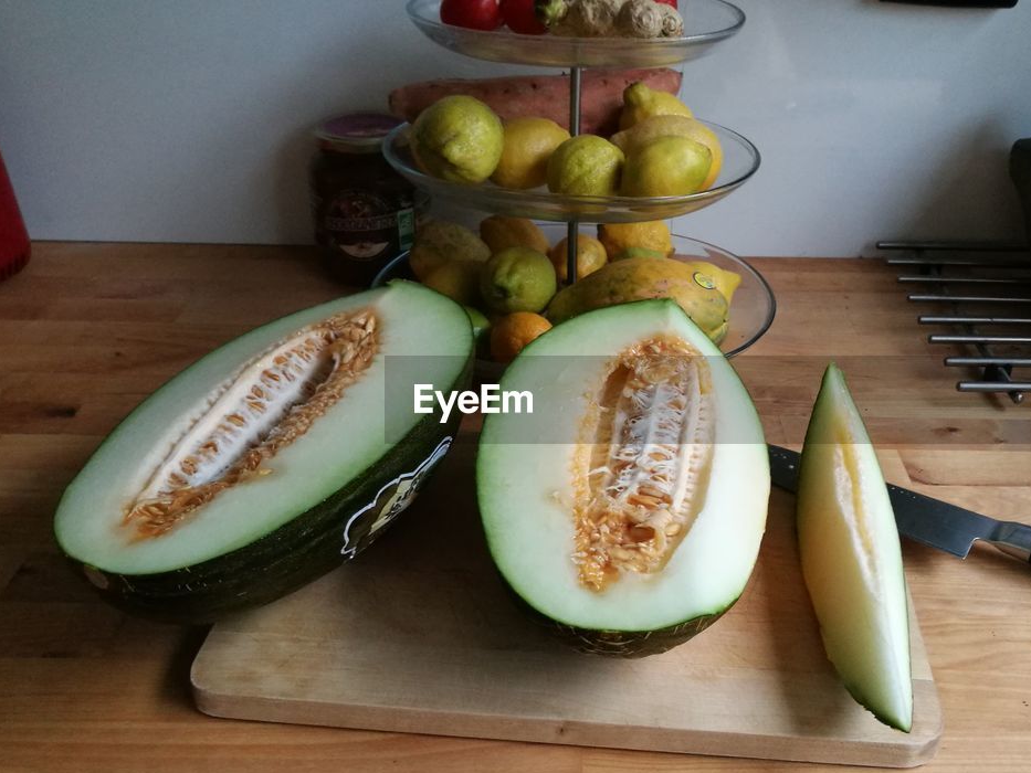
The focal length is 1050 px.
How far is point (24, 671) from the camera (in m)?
0.526
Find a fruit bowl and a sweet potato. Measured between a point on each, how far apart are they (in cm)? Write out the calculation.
Fruit bowl: at (686, 247), depth ≈ 85.5 cm
Sweet potato: at (540, 95), depth ≈ 78.5 cm
Offset in the image plane ≈ 15.4 cm
Depth offset = 85.5 - 78.5 = 7.0 cm
Straight-line distance = sqrt(offset in the image plane^2 + depth offset^2) = sqrt(15.4^2 + 7.0^2) = 16.9 cm
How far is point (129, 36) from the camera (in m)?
0.830
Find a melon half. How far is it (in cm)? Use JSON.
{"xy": [626, 480], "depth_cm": 54.3}
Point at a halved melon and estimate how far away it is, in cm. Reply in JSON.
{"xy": [267, 458], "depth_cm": 52.4}
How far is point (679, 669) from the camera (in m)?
0.524
